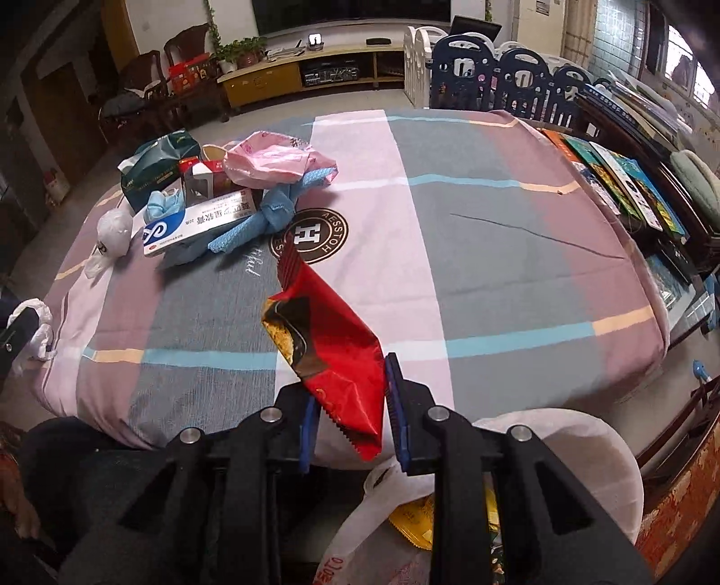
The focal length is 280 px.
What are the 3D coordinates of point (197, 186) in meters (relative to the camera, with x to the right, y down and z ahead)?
(-0.174, -0.115, 0.251)

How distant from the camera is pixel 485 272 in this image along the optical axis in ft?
0.76

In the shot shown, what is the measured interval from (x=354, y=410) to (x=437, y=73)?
1.57m

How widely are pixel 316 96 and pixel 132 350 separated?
2.32m

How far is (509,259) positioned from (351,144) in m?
0.28

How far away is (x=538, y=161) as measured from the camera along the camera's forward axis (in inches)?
13.16

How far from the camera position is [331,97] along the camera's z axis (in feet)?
5.81

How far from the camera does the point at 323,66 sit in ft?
5.29

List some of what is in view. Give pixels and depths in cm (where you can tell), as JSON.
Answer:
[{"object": "open white trash bag", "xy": [572, 455]}, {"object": "red snack wrapper", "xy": [328, 333], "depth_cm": 11.0}]

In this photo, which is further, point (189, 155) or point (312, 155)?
point (189, 155)

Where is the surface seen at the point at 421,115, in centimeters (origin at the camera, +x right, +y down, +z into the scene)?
(12.0, -32.4, 42.5)

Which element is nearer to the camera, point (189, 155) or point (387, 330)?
point (387, 330)

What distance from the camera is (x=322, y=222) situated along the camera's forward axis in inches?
11.17

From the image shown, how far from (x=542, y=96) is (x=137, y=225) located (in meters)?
1.91

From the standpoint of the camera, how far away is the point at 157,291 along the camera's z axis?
0.842ft

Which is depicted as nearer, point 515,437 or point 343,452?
point 515,437

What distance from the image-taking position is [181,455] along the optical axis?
52 mm

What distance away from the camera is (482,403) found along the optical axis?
0.17 m
